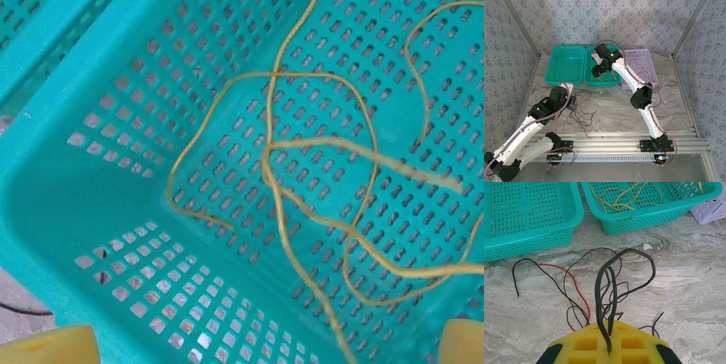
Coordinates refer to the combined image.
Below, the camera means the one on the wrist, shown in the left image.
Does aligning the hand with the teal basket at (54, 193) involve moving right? no
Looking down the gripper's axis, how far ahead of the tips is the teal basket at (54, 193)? 8.5 cm
